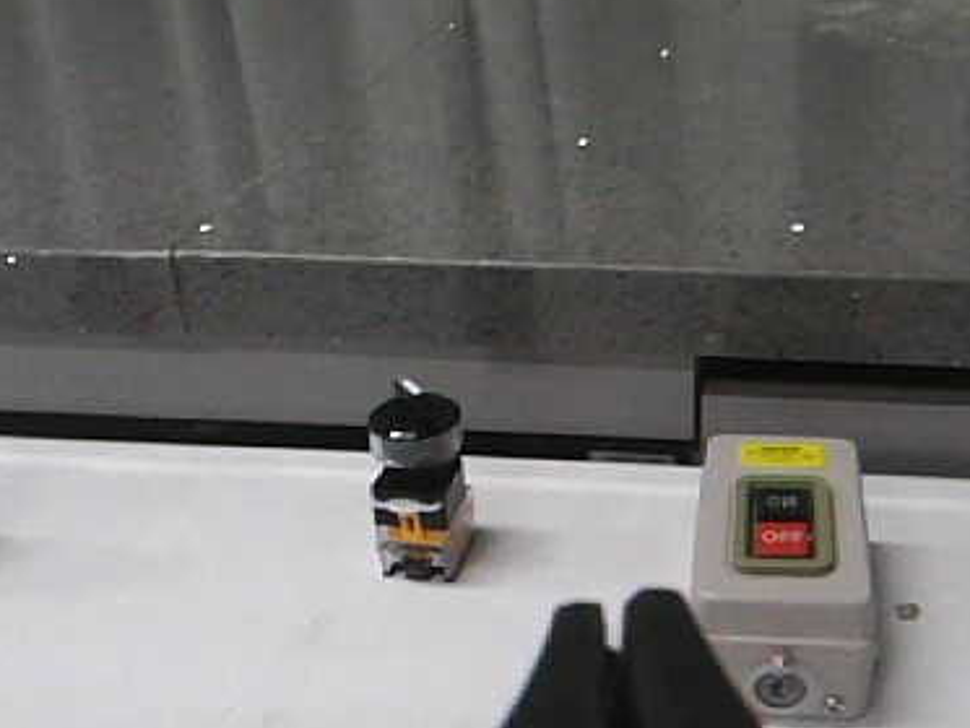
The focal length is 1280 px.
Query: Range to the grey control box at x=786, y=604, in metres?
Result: I'd say 0.396 m.
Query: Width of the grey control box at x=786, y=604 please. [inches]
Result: 2.3 in
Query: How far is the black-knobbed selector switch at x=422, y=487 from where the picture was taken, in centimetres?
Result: It's 47.1 cm away.
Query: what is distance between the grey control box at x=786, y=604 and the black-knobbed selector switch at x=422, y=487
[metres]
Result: About 0.147 m.
